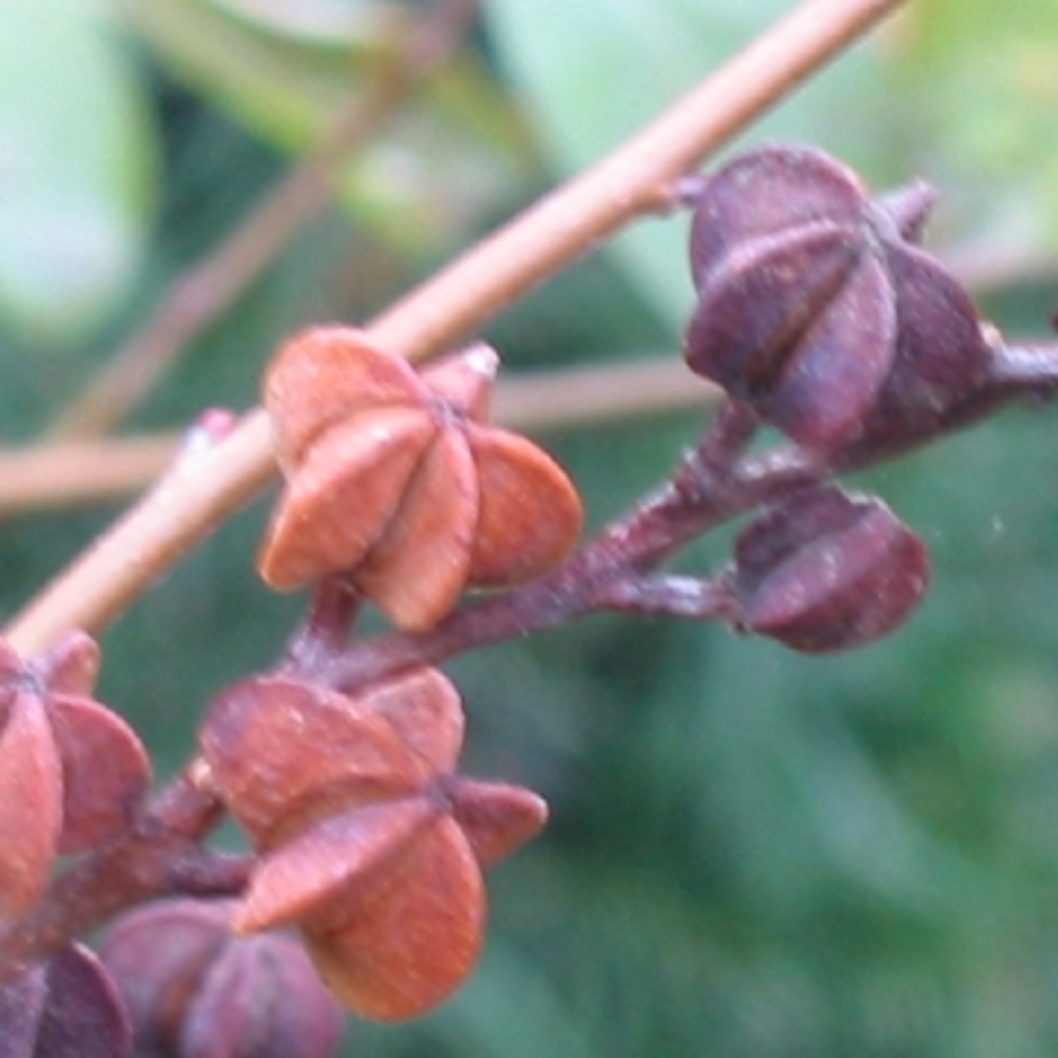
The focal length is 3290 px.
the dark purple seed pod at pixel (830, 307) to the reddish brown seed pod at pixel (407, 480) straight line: 1.3 centimetres
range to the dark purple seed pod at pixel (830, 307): 9.7 centimetres
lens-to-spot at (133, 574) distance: 11.1 centimetres
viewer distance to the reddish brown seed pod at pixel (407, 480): 9.6 centimetres
